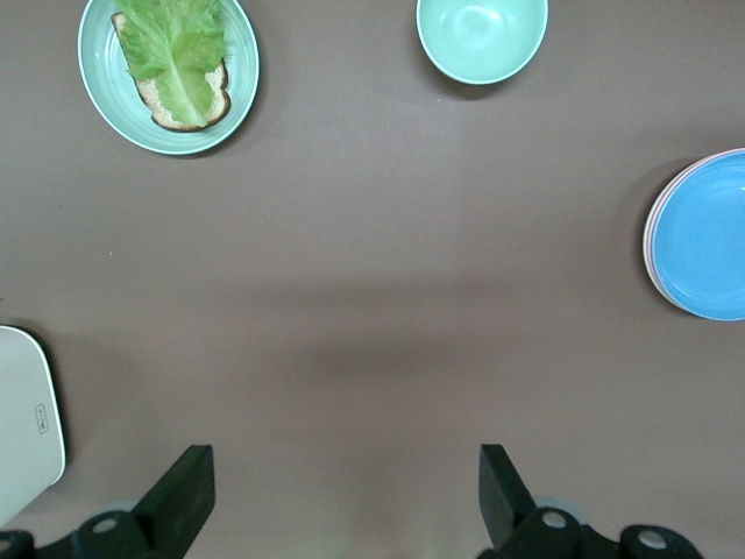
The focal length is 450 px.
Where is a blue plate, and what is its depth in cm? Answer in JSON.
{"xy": [700, 227], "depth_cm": 53.8}
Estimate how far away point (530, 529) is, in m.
0.10
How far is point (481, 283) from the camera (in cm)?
56.5
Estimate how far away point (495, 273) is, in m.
0.56
